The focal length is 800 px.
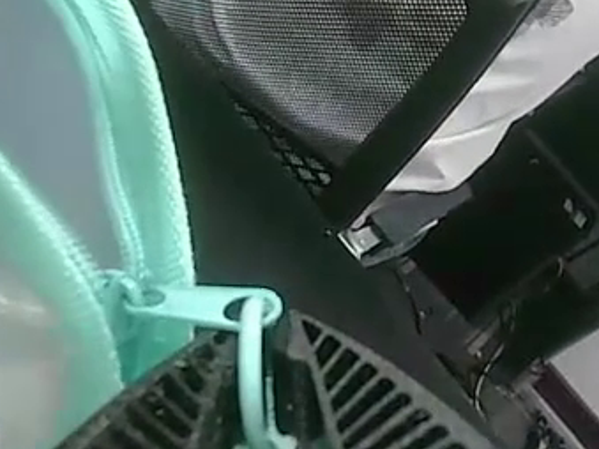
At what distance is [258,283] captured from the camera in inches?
17.71

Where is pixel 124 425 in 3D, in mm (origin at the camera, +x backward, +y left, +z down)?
(-103, 22, 25)

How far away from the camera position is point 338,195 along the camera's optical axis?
694 millimetres

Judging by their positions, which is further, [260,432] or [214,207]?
[214,207]

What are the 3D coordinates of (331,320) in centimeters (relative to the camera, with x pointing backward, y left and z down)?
(-46.4, -1.8, 5.6)

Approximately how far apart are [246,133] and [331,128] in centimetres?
18.4

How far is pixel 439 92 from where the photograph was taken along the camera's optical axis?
23.28 inches

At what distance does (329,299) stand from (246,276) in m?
0.06

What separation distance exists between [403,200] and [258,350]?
27.92 inches

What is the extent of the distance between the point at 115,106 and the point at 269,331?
53 millimetres

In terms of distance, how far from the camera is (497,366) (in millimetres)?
1736

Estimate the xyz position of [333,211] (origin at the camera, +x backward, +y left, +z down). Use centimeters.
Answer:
(-69.7, -2.9, -1.2)

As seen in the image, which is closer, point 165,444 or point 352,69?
point 165,444

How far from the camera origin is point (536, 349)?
5.469ft

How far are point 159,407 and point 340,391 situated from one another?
0.080ft

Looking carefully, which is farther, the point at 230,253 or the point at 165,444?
the point at 230,253

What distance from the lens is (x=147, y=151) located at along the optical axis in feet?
0.49

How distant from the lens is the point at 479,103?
28.70 inches

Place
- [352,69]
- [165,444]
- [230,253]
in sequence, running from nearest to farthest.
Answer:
[165,444] < [230,253] < [352,69]

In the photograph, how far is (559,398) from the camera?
1773mm

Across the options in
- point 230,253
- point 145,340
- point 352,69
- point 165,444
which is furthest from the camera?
point 352,69

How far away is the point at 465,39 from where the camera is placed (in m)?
0.55

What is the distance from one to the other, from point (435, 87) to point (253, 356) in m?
0.49
